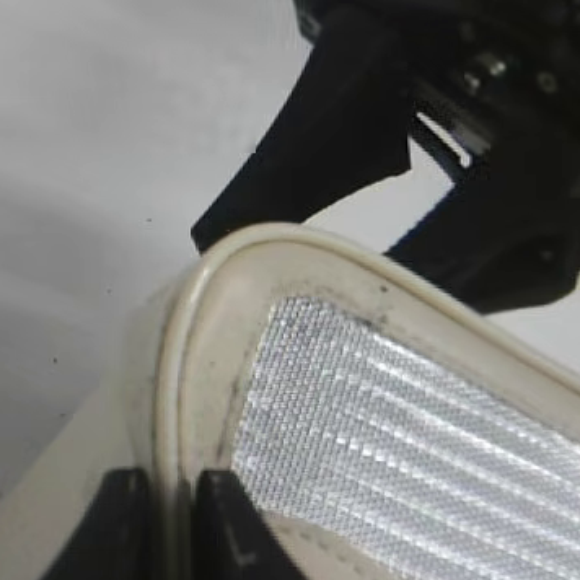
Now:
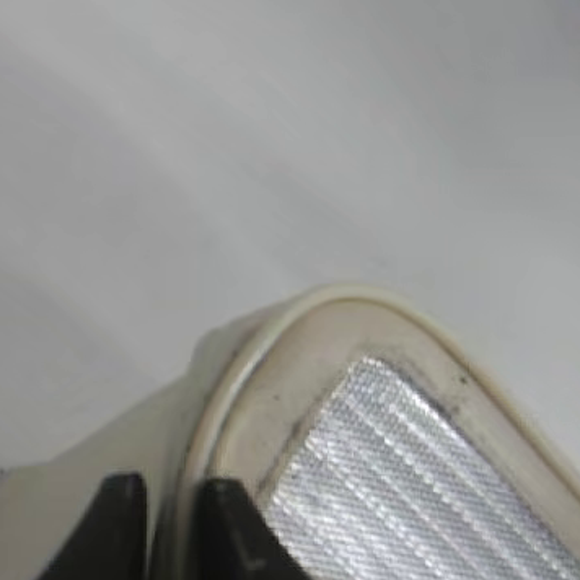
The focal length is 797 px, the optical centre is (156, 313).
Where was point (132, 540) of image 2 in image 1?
on the gripper
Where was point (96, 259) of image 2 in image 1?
[33, 274]
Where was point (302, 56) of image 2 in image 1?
[186, 21]
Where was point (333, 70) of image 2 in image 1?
[221, 26]
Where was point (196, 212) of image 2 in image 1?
[120, 201]
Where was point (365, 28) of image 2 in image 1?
out of view
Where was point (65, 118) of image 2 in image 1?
out of view
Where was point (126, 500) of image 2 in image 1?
on the gripper
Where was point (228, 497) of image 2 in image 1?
on the gripper
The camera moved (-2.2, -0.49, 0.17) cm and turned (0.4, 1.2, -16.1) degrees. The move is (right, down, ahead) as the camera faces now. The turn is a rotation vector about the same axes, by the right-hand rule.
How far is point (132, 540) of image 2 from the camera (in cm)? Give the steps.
Match in image 1: it moves with the camera, so can't triangulate
Depth ≈ 9.6 cm
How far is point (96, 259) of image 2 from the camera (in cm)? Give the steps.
Match in image 1: (33, 274)
Lens distortion: small
With the camera's turn undone = (33, 274) rotated by (-0.4, -1.2, 16.1) degrees = (31, 244)
Disparity in x = 31 − 96 = -65 px
Pixels from centre = 31 − 156 = -125 px
Depth = (focal length × move right − pixels from centre × move ahead) / disparity = (797 × (-2.2) − (-125) × 0.17) / (-65) = (-1753.4 − (-21.25)) / (-65) = -1732.15 / (-65) = 26.6 cm
